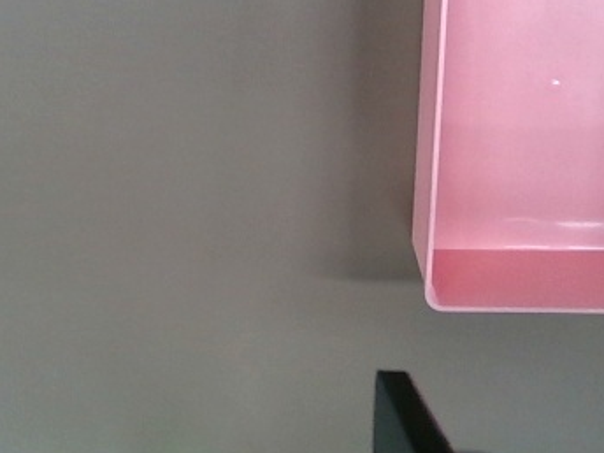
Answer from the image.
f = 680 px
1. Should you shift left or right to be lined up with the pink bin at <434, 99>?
Right
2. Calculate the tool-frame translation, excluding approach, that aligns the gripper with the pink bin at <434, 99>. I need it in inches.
6.5 in to the right and 1.9 in up
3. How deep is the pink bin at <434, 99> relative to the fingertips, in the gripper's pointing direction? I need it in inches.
13.2 in
